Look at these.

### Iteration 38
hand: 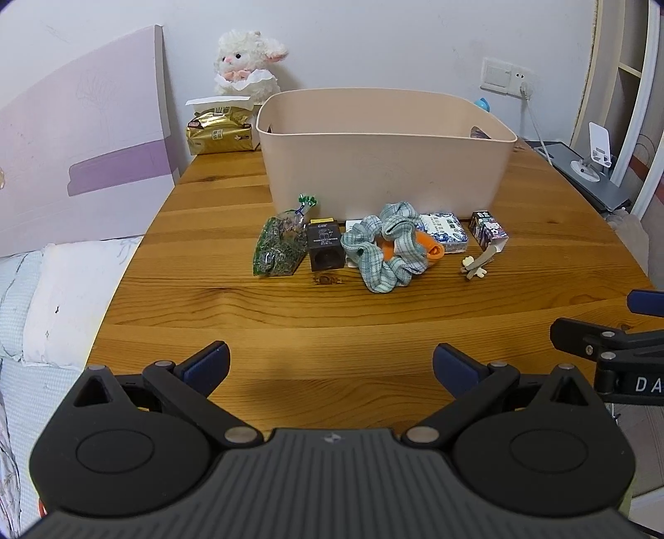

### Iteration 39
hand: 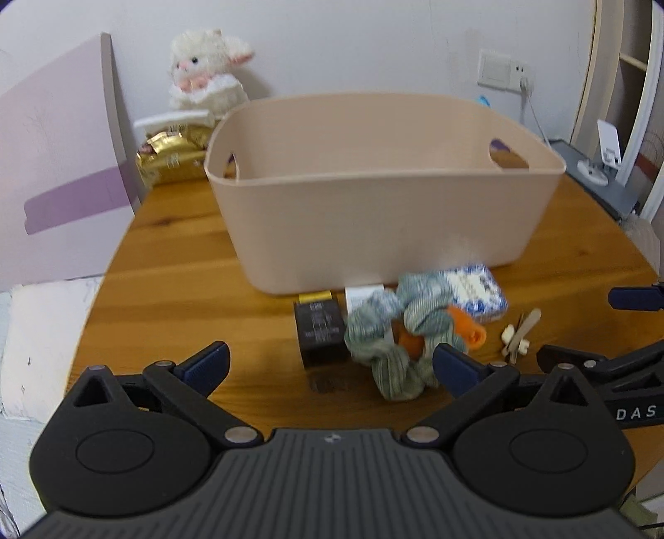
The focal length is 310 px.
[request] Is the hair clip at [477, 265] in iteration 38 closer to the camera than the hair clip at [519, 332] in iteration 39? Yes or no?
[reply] No.
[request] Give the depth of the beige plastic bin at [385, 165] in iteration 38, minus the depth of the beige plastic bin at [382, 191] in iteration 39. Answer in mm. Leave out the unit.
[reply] 108
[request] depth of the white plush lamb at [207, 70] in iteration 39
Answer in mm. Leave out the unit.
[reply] 395
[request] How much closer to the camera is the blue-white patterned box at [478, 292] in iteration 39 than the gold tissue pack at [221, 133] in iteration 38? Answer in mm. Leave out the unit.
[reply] 255
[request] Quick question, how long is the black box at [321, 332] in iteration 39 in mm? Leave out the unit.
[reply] 44
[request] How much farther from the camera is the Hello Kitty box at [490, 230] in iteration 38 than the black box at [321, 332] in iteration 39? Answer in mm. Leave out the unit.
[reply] 114
